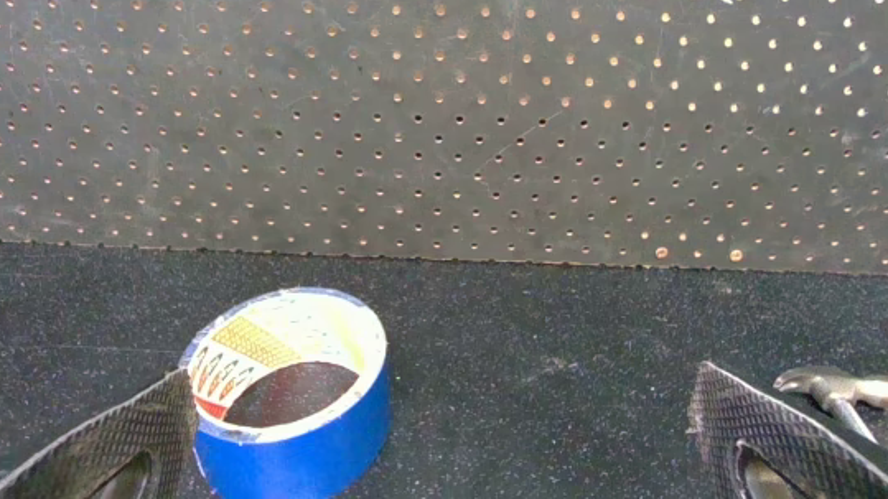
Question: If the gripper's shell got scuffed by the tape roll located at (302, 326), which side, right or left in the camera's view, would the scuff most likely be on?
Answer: Left

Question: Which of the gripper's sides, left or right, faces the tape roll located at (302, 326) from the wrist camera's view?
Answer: Left

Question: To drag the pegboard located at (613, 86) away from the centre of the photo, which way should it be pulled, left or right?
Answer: Right

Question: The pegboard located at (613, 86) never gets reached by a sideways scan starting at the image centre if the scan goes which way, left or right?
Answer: Left

